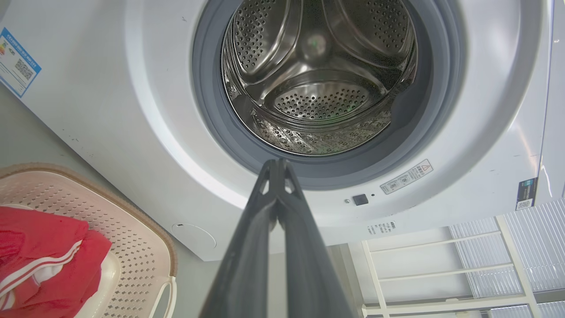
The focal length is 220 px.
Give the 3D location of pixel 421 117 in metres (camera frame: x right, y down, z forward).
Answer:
(0.187, -0.048, 0.287)

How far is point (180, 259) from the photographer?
0.56 metres

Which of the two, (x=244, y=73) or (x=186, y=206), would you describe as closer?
(x=186, y=206)

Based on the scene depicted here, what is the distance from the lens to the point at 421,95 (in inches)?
11.38

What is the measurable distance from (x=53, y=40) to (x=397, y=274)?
104.55 inches

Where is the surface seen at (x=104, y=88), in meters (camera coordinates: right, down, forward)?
(-0.258, -0.094, 0.311)

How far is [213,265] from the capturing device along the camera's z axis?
2.105 ft

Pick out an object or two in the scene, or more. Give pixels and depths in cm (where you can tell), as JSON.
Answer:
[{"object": "basket", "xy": [132, 247], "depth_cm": 40.5}, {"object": "white wire rack", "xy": [441, 265]}, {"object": "clothes", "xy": [39, 260], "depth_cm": 27.6}]

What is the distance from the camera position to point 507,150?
0.27m

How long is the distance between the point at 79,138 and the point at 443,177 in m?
0.62

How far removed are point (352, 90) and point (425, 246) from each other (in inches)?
80.28

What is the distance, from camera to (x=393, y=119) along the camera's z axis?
1.153ft

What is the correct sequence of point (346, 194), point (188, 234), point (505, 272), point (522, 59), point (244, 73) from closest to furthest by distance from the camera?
point (522, 59) < point (346, 194) < point (188, 234) < point (244, 73) < point (505, 272)

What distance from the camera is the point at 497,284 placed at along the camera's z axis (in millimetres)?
1703

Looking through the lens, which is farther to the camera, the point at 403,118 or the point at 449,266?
the point at 449,266

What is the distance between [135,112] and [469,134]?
47.7 cm

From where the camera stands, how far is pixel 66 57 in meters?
0.29

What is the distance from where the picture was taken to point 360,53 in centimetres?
58.8
